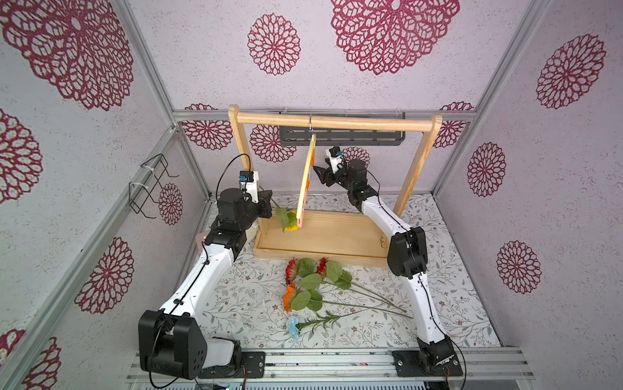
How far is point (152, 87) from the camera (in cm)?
84.3
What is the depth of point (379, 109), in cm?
94.9
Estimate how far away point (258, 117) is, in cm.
63.3
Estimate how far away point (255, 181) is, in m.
0.689
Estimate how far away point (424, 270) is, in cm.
67.2
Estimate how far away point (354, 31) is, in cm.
75.4
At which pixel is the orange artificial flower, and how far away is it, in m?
(294, 299), 0.819 m
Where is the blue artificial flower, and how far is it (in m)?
(293, 326), 0.787 m
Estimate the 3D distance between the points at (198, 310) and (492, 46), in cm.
113.8
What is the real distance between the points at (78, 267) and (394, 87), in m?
1.085
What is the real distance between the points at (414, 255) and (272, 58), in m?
0.774
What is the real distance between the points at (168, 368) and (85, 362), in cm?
38.4
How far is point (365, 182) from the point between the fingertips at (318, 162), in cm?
22.8
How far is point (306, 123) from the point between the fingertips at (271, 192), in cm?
26.5
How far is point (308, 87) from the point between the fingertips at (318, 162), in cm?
27.4
